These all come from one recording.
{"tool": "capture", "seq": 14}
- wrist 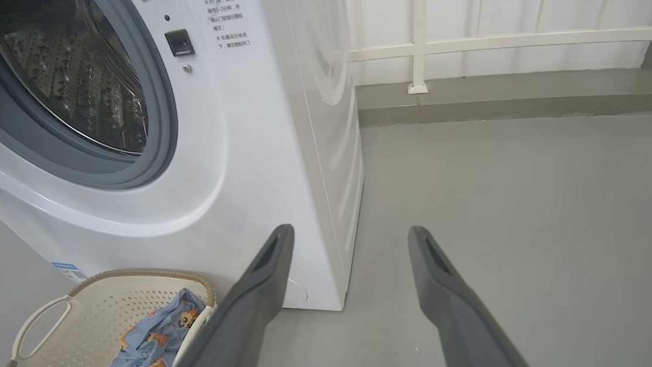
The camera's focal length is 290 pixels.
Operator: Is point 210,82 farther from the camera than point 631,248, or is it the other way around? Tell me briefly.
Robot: Probably point 631,248.
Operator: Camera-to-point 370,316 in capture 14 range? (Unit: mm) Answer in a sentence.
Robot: It's about 489 mm away.
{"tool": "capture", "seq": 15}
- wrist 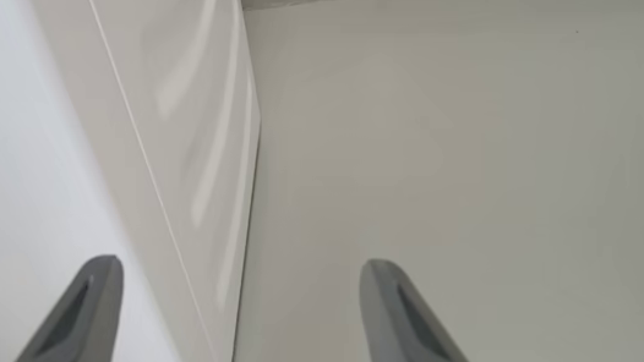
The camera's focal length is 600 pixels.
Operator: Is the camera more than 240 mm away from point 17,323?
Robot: Yes
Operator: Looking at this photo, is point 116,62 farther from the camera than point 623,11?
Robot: No
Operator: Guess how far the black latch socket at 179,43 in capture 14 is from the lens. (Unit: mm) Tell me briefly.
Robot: About 262 mm from the camera.
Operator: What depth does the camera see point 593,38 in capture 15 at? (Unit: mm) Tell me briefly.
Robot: 809 mm from the camera.
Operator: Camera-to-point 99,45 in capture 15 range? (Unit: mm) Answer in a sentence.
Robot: Its depth is about 244 mm.
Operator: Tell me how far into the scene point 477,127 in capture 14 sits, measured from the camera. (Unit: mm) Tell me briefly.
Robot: Around 930 mm.
